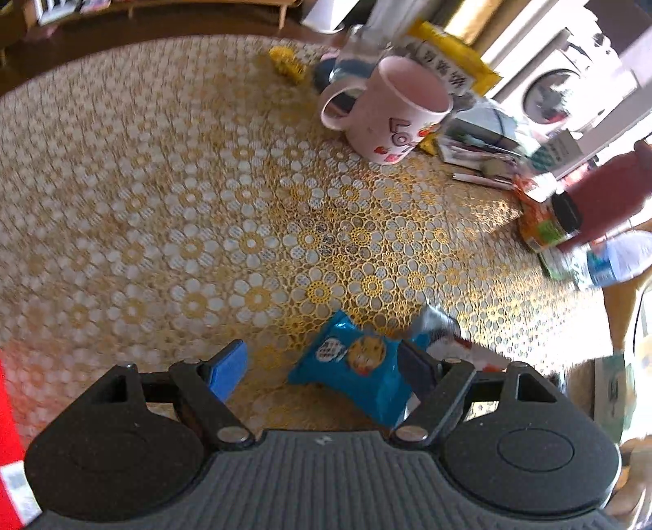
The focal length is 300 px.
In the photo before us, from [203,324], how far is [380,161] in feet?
0.782

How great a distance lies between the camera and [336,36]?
4.000 feet

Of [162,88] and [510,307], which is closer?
[162,88]

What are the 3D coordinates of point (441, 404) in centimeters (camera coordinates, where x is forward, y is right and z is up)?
(7.3, 3.2, -3.6)

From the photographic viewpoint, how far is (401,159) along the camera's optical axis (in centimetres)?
31.9

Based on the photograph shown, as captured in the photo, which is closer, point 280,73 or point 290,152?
point 290,152

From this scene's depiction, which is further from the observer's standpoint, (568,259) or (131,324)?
(568,259)

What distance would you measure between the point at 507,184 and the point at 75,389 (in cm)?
56.1

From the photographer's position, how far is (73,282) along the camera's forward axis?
0.185 metres

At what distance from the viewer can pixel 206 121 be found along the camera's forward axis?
266 mm

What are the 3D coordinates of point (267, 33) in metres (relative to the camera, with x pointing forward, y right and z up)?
(1.052, -0.248, 1.077)

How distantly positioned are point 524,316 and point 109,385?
1.351ft

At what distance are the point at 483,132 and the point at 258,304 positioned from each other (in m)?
0.389

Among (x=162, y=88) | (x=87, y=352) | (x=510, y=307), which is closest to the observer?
(x=87, y=352)

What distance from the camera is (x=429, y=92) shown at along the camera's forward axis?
0.255 meters

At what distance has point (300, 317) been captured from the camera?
0.782 ft

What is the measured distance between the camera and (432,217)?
318mm

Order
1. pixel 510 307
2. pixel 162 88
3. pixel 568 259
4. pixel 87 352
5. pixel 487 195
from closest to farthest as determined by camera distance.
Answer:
1. pixel 87 352
2. pixel 162 88
3. pixel 510 307
4. pixel 487 195
5. pixel 568 259

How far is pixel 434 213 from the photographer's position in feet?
1.055

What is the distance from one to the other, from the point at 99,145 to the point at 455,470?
34.2 centimetres

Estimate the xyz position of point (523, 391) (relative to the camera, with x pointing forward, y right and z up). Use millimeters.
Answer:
(74, 62, -37)

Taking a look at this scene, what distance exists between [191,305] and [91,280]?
0.090 m

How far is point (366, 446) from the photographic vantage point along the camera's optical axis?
2.12 inches
